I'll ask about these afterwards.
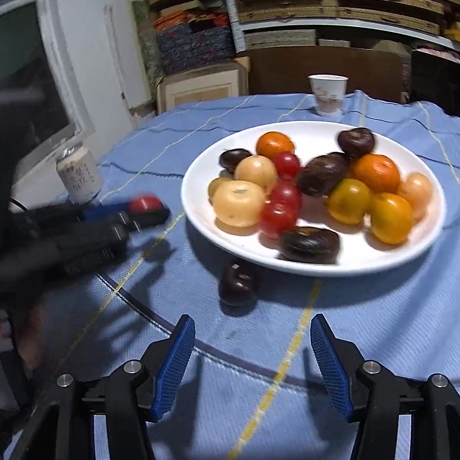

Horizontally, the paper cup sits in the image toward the right.
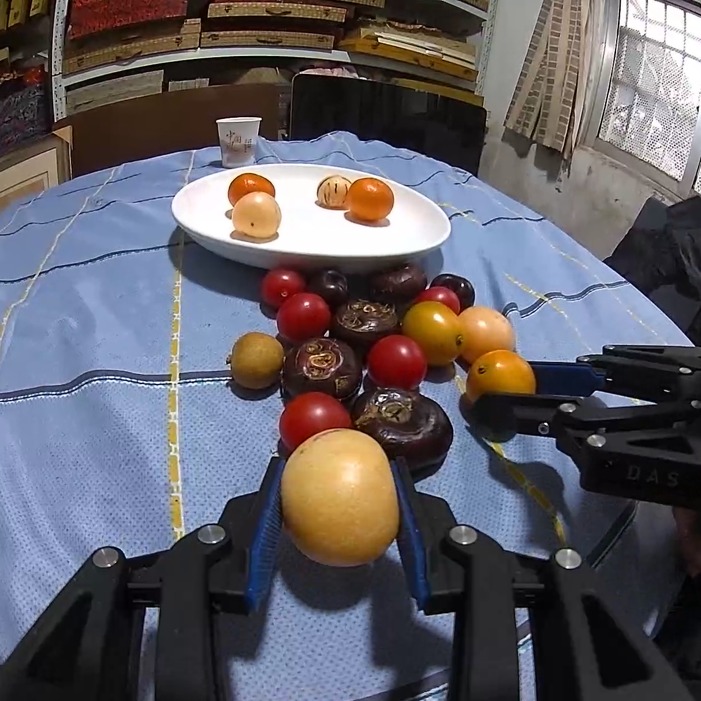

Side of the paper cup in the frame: left.
